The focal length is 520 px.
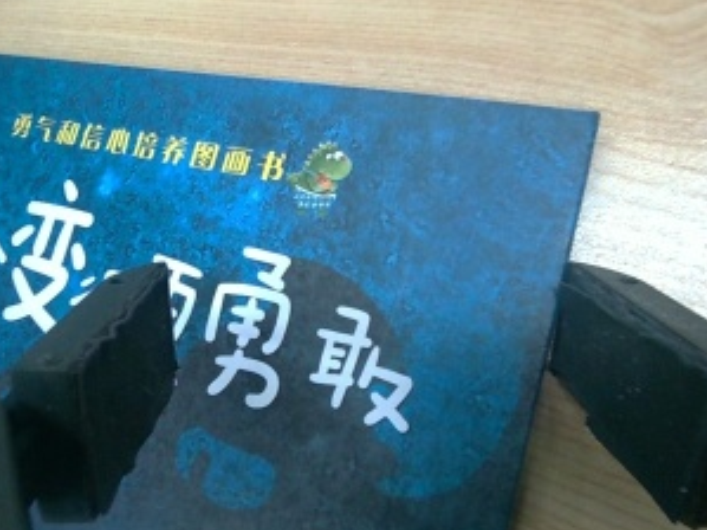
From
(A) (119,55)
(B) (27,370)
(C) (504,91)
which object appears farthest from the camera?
(A) (119,55)

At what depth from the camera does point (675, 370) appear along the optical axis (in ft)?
0.215

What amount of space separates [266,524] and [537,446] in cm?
5.4

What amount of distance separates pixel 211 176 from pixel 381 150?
0.041 m

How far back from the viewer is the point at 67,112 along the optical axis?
14.0cm

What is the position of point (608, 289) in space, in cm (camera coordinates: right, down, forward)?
(3.9, 0.4, 8.2)

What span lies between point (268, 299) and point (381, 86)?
6.1 centimetres

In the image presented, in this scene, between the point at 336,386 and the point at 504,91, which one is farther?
the point at 504,91

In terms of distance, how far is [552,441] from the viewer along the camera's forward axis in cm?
10.3

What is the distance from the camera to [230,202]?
0.112 metres

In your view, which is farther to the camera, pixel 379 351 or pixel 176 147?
pixel 176 147

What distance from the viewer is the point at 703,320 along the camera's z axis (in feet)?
0.236

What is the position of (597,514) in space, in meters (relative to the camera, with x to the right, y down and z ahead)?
(0.046, 0.047, 0.100)

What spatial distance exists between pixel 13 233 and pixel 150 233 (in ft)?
0.161

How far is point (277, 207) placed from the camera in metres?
0.108

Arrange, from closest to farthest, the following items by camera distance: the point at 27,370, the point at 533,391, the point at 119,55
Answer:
the point at 27,370, the point at 533,391, the point at 119,55

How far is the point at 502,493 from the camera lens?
8.6 centimetres

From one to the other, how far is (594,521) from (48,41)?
0.200 metres

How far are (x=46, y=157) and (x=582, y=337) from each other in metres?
0.141

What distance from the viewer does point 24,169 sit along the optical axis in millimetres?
140

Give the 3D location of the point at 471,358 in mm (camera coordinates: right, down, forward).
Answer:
(20, 16, 91)

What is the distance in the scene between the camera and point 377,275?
99 millimetres

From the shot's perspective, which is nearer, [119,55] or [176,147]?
[176,147]
